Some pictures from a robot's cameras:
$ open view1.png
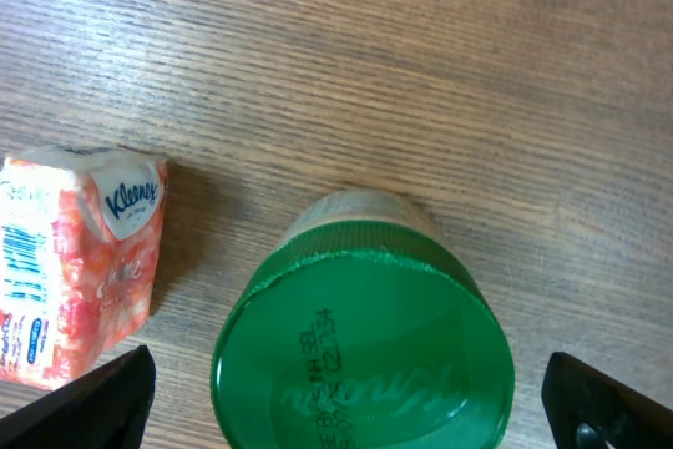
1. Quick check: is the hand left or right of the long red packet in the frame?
right
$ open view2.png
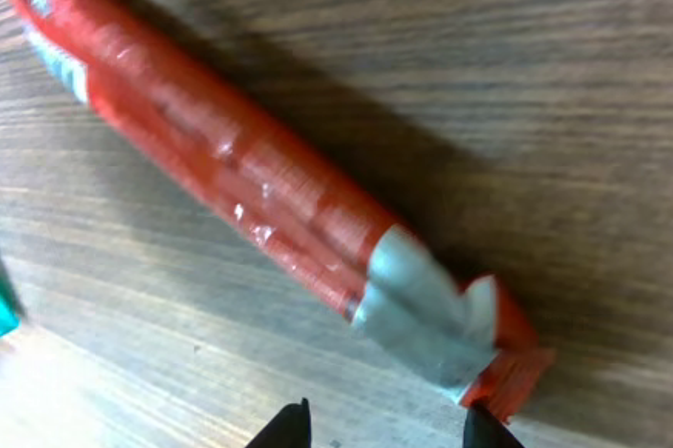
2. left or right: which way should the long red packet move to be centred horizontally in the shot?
left
